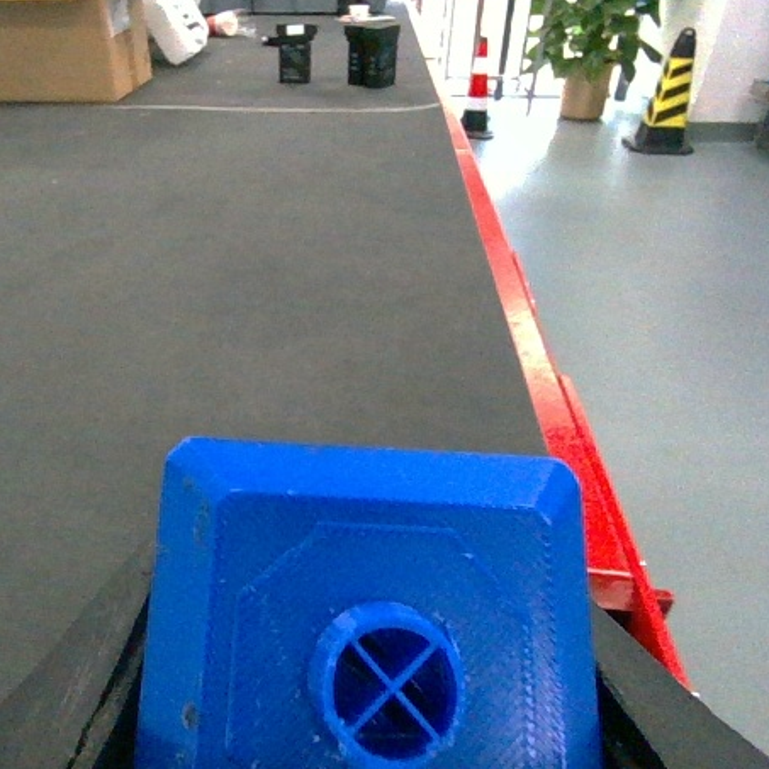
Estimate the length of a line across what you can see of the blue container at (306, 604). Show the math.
True span ≈ 4.4 cm
Endpoints: (151, 604), (586, 604)
Apparent span = 586 - 151 = 435 px
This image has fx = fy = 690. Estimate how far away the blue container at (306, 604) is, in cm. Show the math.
Distance = focal length · true span / apparent span = 690 · 4.4 / 435 = 7.0 cm
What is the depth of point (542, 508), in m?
0.07
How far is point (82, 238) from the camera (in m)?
0.89
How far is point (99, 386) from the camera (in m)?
0.60
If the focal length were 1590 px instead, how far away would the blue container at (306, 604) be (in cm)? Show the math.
Distance = focal length · true span / apparent span = 1590 · 4.4 / 435 = 16.1 cm
